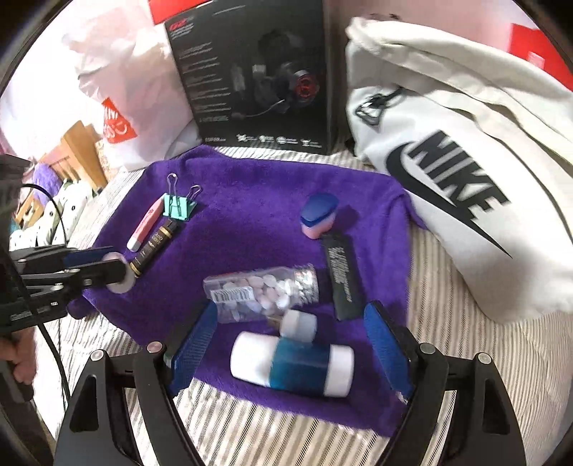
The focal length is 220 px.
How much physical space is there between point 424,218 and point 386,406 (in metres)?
0.162

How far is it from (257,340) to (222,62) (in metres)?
0.297

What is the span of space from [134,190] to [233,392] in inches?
10.99

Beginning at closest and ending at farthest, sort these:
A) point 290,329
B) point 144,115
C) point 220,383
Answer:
point 220,383 → point 290,329 → point 144,115

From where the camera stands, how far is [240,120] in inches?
10.59

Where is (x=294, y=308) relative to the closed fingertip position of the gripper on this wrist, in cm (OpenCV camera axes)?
(0.1, 1.1, 2.8)

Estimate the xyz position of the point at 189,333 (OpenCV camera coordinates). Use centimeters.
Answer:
(-4.3, 3.7, 8.0)

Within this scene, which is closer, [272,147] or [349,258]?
[349,258]

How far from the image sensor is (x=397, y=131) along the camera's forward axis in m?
0.171

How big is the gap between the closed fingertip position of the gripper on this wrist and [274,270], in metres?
0.038

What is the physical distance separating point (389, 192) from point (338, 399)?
0.174m

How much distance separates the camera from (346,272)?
0.172 metres

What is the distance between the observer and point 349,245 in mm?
191

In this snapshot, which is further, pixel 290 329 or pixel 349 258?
pixel 349 258

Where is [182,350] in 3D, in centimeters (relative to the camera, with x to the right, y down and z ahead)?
(-4.2, 4.0, 7.0)

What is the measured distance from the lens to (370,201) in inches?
7.89

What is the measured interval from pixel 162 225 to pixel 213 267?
104mm

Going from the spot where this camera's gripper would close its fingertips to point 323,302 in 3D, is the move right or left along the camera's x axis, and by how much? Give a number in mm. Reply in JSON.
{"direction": "right", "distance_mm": 25}

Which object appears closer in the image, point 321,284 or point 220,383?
point 220,383

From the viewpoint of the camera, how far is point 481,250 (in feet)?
0.418

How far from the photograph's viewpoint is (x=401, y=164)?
0.178m

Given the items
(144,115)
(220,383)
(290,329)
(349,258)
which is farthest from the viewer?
(144,115)

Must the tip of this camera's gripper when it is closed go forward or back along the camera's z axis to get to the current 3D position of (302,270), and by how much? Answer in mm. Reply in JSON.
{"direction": "forward", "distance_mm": 29}

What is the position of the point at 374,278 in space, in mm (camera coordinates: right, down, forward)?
(69, 28, 173)

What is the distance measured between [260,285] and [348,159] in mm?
211

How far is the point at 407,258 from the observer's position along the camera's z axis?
0.496 ft

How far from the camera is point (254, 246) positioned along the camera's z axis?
0.682ft
